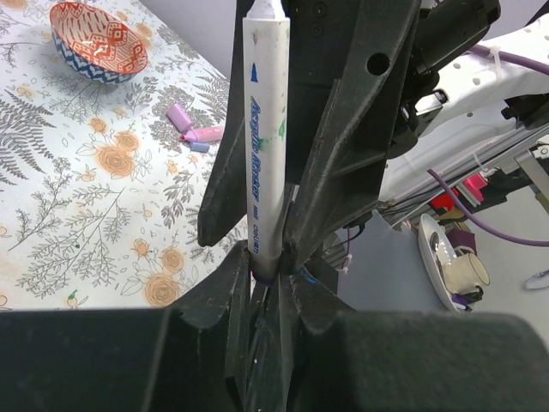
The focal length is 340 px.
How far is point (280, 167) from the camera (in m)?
0.105
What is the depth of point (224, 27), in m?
0.678
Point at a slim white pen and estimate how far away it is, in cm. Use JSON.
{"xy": [266, 25], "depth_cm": 8.5}
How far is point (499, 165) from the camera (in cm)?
72.6
